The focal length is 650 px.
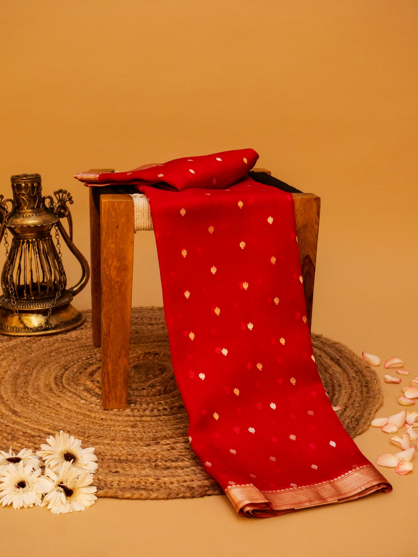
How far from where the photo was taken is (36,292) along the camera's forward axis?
2139 millimetres

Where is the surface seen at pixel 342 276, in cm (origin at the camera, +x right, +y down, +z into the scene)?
(54, -1, 262)

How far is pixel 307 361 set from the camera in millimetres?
1561

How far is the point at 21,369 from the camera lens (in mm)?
1826

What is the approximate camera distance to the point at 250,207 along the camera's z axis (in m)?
1.53

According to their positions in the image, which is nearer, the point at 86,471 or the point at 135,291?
the point at 86,471

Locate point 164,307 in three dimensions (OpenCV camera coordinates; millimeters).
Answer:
(-99, 65, 1452)

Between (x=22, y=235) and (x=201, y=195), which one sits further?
(x=22, y=235)

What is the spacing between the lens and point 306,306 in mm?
1649

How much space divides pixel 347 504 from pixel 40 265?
50.6 inches

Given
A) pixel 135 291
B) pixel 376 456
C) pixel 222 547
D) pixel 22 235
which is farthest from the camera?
pixel 135 291

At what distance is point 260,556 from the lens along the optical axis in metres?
1.13

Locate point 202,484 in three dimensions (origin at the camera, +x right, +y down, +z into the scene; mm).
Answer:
(-12, 415, 1306)

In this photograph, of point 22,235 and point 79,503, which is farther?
point 22,235

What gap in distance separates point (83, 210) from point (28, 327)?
3.30 feet

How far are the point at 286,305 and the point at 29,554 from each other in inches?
30.7

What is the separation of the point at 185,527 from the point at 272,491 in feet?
0.61

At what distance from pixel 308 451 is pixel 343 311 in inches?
38.7

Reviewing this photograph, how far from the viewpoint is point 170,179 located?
1.53 meters

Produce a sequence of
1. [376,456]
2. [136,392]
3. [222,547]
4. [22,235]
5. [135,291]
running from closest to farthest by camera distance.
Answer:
1. [222,547]
2. [376,456]
3. [136,392]
4. [22,235]
5. [135,291]

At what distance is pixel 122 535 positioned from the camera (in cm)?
118

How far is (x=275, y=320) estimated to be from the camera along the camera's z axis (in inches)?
60.9

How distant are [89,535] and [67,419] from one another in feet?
1.37
